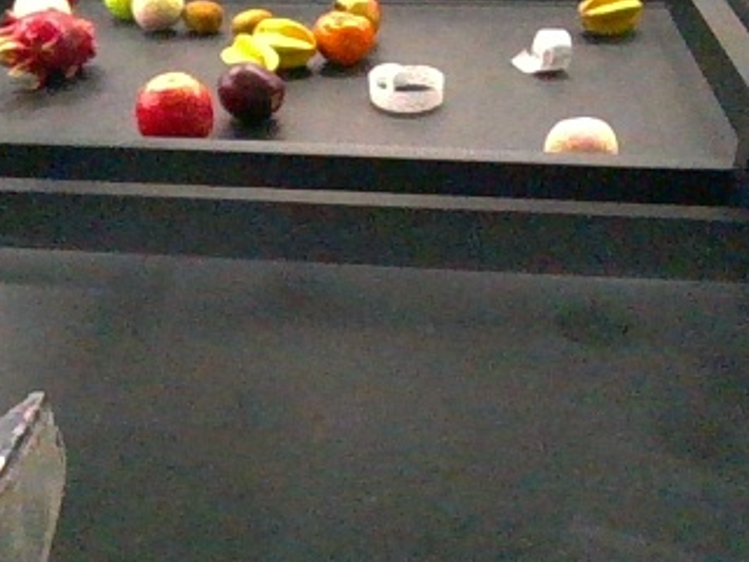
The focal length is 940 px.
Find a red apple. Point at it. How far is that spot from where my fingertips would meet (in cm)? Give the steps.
Where the fingertips would meet: at (418, 417), depth: about 10.0 cm
Red apple: at (174, 104), depth: about 107.1 cm
Ahead = object depth - fingertip depth = 107.1 - 10.0 = 97.1 cm
Right of the fingertips: about -20.5 cm
Down from the fingertips: about -14.2 cm
Distance = sqrt(ahead^2 + right^2 + down^2) = sqrt(97.1^2 + (-20.5)^2 + (-14.2)^2) = 100.3 cm
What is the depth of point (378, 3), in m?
1.563
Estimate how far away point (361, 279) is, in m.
0.885
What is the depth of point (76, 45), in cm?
128.6
